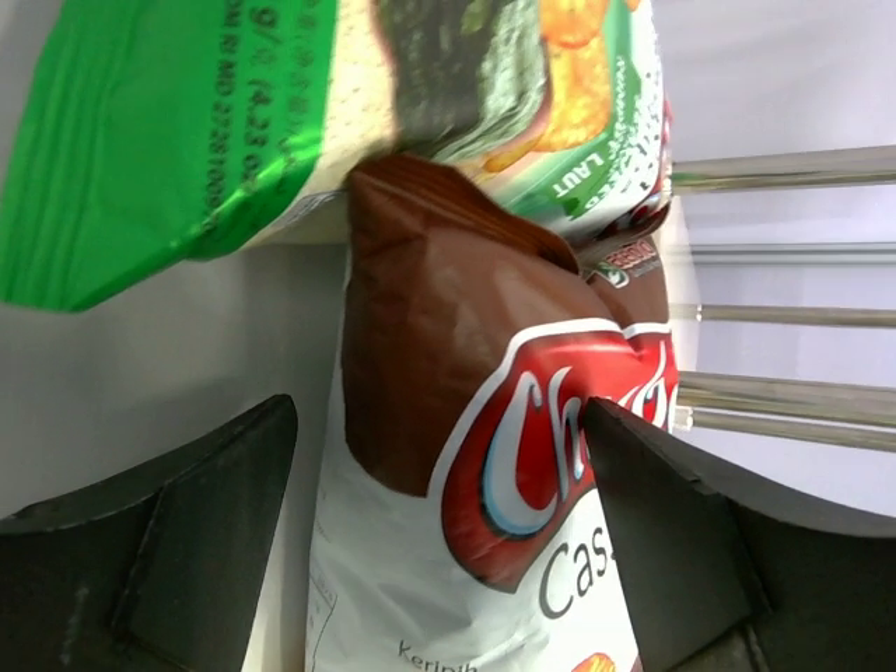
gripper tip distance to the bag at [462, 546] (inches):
1.6
